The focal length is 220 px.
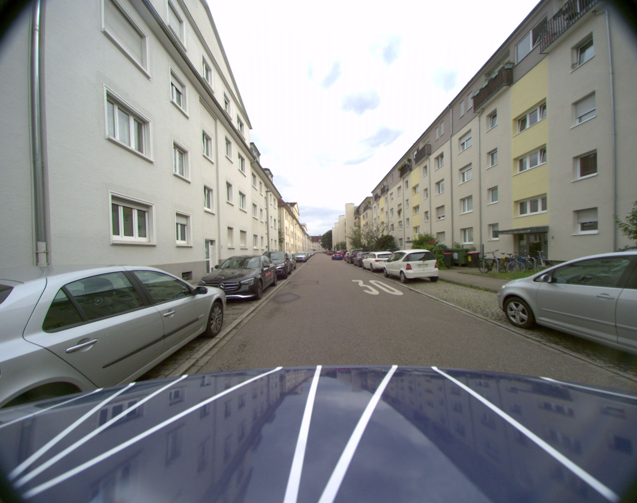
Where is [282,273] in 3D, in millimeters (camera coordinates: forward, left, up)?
(12243, 2049, -1095)

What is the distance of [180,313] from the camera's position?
319 cm

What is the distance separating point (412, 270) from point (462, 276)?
155 inches

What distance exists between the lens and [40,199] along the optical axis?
16.4ft

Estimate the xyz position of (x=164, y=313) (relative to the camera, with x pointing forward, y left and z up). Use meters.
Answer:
(3.15, 2.19, -0.83)

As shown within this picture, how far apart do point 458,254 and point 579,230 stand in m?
5.91

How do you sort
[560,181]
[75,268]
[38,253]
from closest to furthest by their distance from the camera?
[38,253] < [75,268] < [560,181]

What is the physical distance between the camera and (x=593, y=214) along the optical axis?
10730 millimetres

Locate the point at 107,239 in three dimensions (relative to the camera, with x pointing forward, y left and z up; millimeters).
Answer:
(6493, 6167, 428)

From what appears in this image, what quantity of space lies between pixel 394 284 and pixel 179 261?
998cm

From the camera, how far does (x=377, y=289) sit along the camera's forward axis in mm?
9650

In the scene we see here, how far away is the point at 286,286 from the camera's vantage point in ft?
35.3

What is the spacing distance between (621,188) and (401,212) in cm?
2589

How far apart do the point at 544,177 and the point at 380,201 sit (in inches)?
1377

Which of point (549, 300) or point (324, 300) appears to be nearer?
point (549, 300)

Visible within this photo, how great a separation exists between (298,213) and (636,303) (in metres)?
69.7

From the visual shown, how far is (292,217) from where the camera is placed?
54905 mm

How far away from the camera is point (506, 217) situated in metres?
15.5

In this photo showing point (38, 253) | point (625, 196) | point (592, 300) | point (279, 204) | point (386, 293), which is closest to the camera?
point (592, 300)

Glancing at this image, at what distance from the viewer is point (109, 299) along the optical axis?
2.32 metres

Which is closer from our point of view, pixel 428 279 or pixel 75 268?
pixel 75 268

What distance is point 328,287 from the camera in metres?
10.1

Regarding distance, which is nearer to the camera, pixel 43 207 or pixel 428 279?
pixel 43 207
